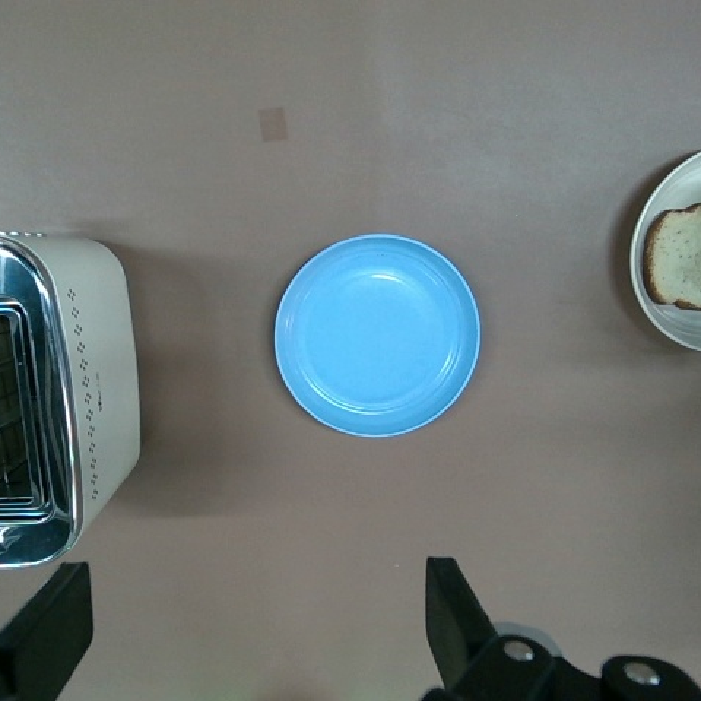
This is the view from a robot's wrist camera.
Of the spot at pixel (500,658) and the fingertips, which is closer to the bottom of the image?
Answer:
the spot at pixel (500,658)
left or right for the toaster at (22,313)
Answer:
left
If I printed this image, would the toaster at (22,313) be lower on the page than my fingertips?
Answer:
no
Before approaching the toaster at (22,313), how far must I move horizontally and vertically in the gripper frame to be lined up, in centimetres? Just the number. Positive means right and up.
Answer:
(-17.9, 7.2)
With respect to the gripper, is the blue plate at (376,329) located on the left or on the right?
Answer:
right
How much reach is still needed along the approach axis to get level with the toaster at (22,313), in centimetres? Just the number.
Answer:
22.9
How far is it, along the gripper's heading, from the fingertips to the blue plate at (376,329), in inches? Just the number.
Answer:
15.9
